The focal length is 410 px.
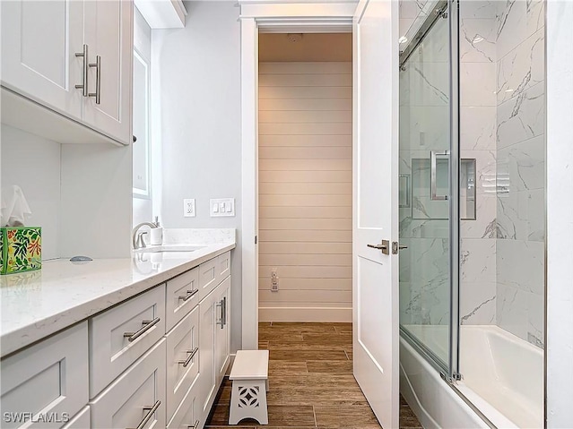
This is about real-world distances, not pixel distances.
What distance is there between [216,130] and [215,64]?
45 cm

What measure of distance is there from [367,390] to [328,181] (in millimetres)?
2275

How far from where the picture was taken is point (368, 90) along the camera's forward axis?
7.53 ft

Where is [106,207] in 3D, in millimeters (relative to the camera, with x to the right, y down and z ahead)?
(-726, -29, 1668)

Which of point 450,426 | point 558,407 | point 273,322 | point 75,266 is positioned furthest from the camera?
point 273,322

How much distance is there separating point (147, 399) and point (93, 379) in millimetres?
344

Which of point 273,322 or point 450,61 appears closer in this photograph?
point 450,61

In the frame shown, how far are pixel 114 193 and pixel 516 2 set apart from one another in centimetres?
232

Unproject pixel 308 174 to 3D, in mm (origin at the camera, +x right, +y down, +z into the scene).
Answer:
(216, -405, 4156)

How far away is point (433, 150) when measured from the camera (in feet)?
6.44

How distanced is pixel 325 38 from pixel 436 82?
1923mm

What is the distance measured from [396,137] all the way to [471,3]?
1172mm

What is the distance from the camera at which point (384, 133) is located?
1982 millimetres

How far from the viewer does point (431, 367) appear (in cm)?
192

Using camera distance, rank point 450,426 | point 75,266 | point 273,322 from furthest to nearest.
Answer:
point 273,322
point 450,426
point 75,266

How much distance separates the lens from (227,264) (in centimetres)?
257

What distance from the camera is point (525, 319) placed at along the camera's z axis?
218cm

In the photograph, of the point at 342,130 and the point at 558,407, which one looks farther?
the point at 342,130

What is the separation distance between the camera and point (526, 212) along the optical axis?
2200 mm

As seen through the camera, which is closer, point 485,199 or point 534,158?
point 534,158

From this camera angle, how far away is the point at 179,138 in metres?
2.83

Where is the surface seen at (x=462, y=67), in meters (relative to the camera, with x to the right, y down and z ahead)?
(1.07, -0.90, 2.53)

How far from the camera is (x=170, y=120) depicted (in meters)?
2.83
